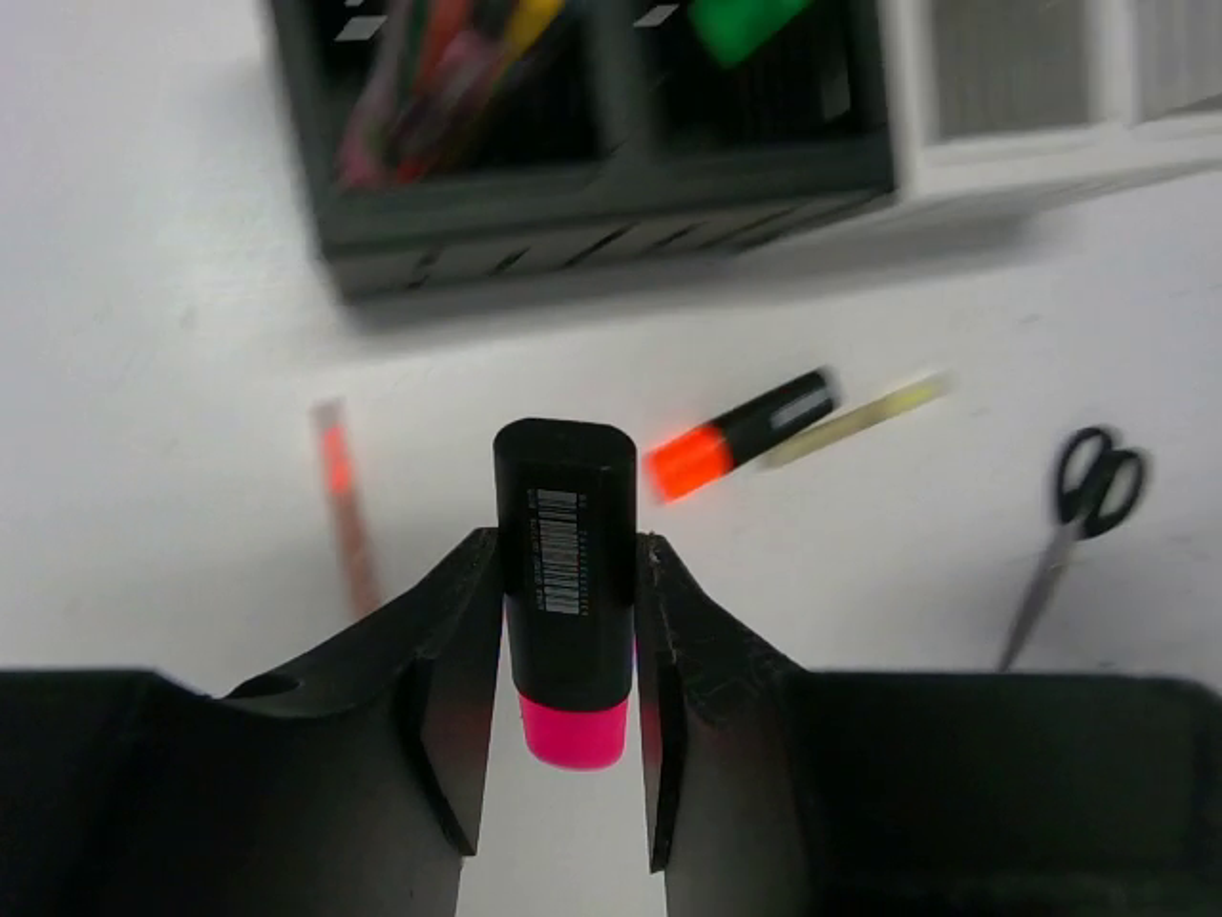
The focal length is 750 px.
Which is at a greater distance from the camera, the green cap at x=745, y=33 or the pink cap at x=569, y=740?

the green cap

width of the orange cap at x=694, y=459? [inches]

1.0 inches

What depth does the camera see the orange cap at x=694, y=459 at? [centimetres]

35.8 centimetres

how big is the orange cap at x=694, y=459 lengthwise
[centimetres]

3.9 centimetres

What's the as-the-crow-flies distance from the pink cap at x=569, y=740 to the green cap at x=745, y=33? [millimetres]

237 millimetres

